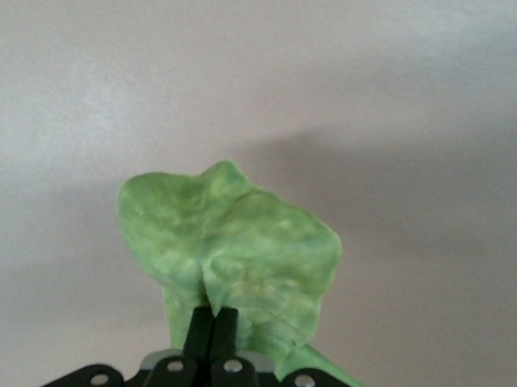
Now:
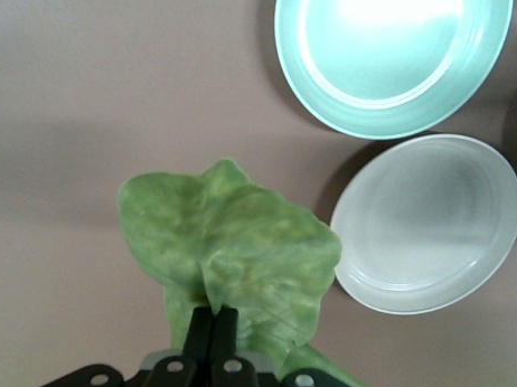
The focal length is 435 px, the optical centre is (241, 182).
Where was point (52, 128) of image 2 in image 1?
[368, 337]
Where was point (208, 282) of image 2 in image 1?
moved
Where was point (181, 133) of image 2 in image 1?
[508, 303]
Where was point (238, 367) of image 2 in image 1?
on the gripper
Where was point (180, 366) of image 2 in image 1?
on the gripper
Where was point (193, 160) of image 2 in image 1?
out of view
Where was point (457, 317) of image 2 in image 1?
out of view
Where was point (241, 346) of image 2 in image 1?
moved
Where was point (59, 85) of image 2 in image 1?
[370, 292]
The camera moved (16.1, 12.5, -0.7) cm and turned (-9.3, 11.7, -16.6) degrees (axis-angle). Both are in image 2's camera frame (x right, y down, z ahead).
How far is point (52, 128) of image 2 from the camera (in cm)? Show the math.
Same point in image 1: (368, 337)
Lens distortion: small
Without the rotation = (368, 337) rotated by (9.3, -11.7, 16.6) degrees = (238, 274)
Disparity in x = 238 - 52 = 186 px
Pixels from centre = 238 - 241 = -3 px
Depth = (focal length * move right - pixels from centre * move ahead) / disparity = (435 * 16.1 - (-3) * (-0.7)) / 186 = (7003.5 - 2.1) / 186 = 7001.4 / 186 = 37.6 cm
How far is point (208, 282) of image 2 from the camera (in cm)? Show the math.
Same point in image 1: it moved, so can't triangulate
Depth by eye ~ 14.7 cm
